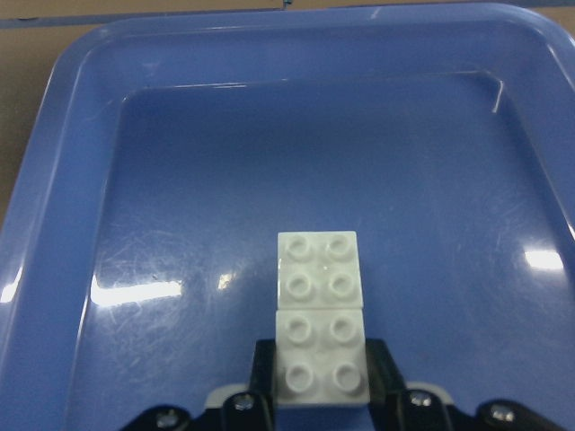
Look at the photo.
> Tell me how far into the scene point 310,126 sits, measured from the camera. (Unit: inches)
Approx. 9 in.
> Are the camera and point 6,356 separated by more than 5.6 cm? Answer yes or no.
Yes.
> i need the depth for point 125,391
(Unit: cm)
Approx. 15 cm.
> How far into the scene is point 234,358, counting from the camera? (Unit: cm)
Approx. 16 cm.
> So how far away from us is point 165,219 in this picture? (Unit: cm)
Approx. 19 cm.
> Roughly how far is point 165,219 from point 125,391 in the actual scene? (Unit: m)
Approx. 0.07 m.
